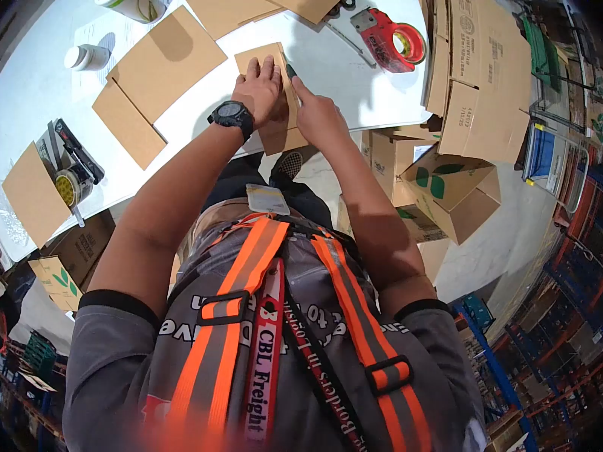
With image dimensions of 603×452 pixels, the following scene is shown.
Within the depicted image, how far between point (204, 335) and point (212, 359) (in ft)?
0.077

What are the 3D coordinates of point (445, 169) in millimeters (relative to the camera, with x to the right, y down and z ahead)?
(574, -226, 771)

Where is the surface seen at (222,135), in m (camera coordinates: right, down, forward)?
(-0.104, -0.120, 0.276)

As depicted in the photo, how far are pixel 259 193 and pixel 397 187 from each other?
2.404ft

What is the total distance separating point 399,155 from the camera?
85.2cm

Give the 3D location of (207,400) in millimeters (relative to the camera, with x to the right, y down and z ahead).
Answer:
(-60, 111, 107)

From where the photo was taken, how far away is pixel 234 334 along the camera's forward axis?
15.0 cm

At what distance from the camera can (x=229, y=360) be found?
0.134 m

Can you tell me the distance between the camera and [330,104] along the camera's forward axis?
30.7 cm

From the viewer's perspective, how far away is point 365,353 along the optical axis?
178mm

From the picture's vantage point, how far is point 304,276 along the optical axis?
253 millimetres

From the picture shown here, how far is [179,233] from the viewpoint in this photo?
0.244 metres

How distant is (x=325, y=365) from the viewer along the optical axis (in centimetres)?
16.0

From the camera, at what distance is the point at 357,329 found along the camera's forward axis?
199 millimetres

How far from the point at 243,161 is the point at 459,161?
0.813 meters
